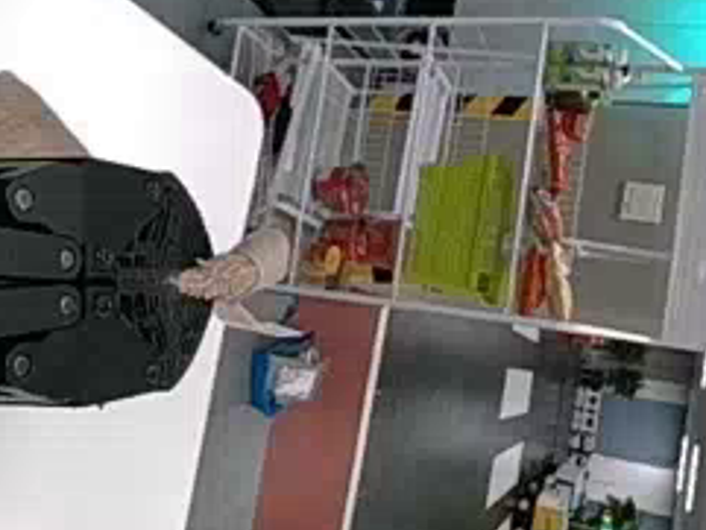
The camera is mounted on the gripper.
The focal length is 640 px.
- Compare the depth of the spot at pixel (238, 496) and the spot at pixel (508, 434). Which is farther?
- the spot at pixel (508, 434)
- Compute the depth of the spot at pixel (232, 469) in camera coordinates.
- approx. 7.0 ft
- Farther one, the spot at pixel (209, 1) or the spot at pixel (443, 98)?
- the spot at pixel (443, 98)
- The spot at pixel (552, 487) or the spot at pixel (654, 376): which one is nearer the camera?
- the spot at pixel (552, 487)
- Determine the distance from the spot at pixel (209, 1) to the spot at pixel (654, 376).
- approx. 46.2 ft
